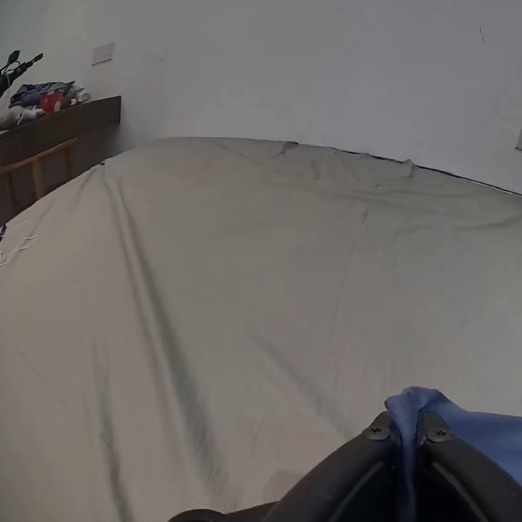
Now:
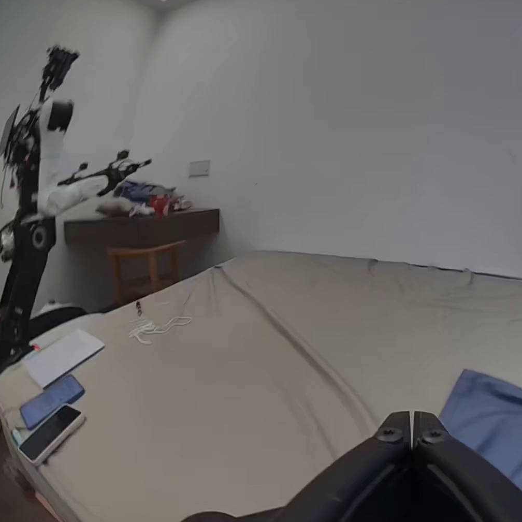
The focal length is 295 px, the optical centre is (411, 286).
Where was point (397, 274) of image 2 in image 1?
[317, 159]
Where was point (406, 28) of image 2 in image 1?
out of view
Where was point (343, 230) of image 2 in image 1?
[258, 107]
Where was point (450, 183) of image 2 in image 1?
[399, 55]
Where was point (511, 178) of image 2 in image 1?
[478, 60]
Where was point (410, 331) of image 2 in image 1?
[305, 234]
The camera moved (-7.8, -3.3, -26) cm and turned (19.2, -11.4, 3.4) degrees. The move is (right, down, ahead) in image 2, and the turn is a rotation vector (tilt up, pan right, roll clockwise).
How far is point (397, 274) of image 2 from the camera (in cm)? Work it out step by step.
Same point in image 1: (317, 159)
Lens distortion: too large to triangulate
Estimated depth ≈ 130.2 cm
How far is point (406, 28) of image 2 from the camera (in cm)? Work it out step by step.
Same point in image 1: out of view, so can't triangulate
Estimated depth ≈ 118.5 cm
